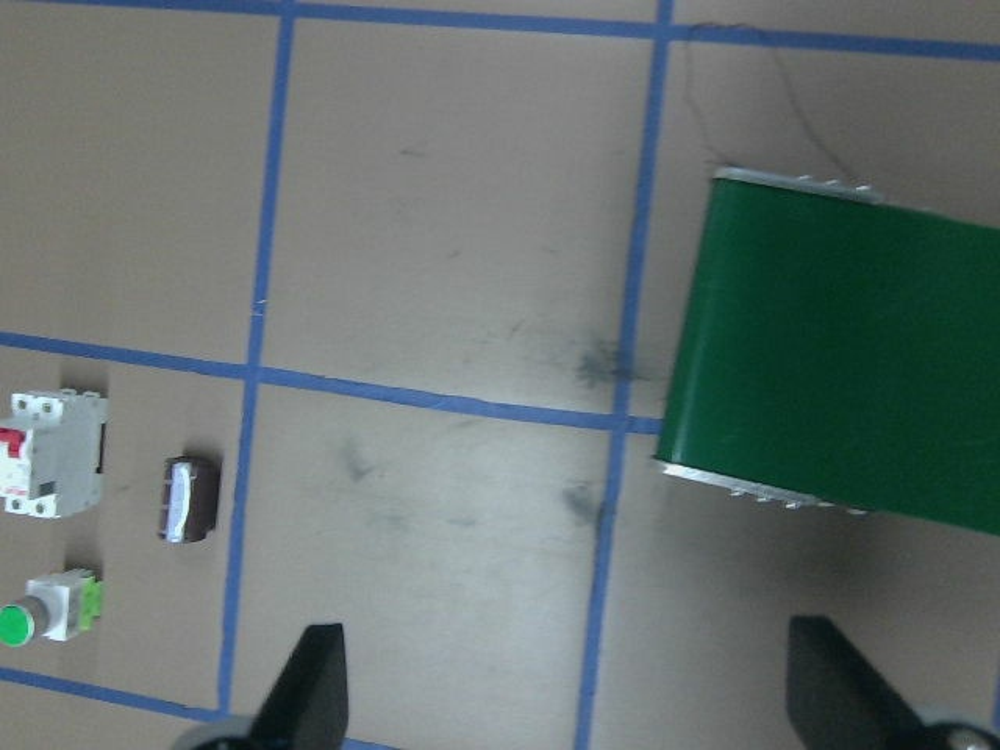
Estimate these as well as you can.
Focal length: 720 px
1. How far is the fingertip position from the capacitor seen at (189,511)?
Around 0.373 m
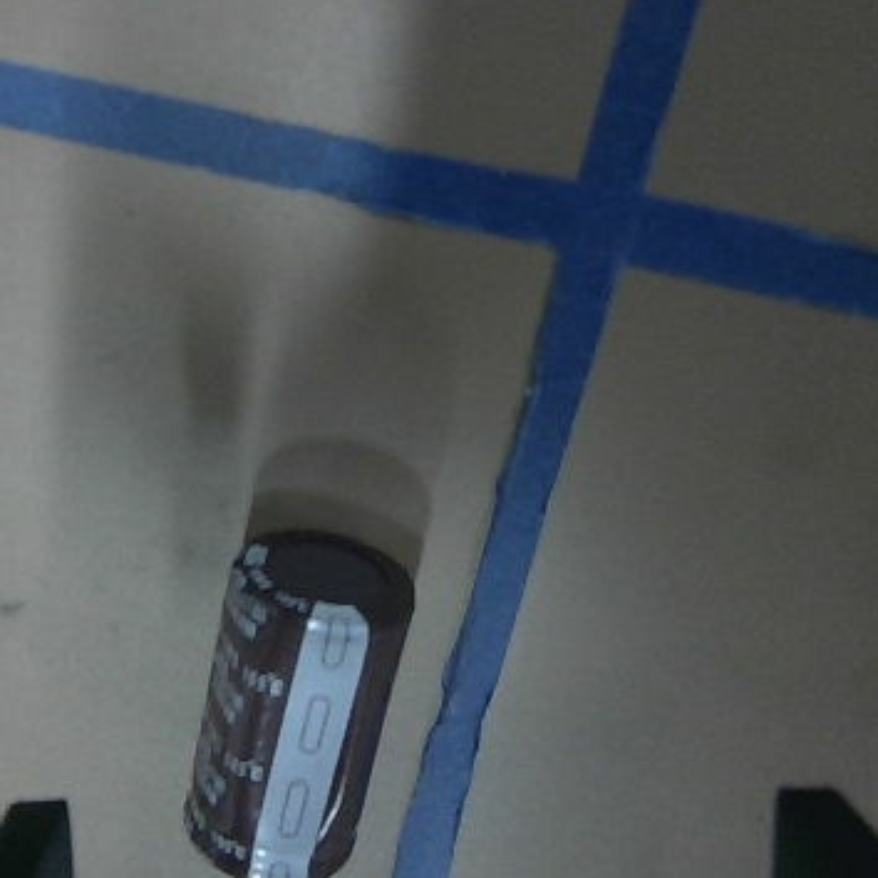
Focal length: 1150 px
2. How far is the fingertip position from the capacitor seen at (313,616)?
Around 0.032 m
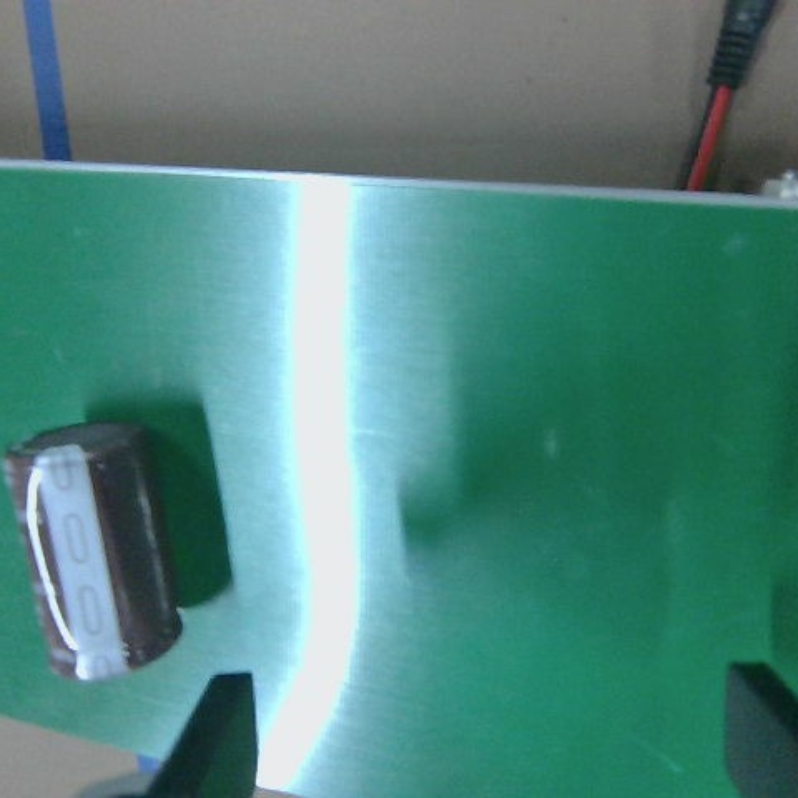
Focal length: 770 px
3. How far is the fingertip position from the capacitor seen at (78,481)?
Around 0.097 m
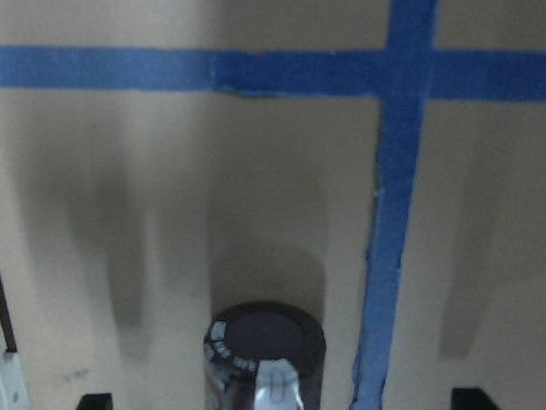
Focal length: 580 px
4. How far is the fingertip position from the capacitor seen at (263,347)?
Around 0.031 m
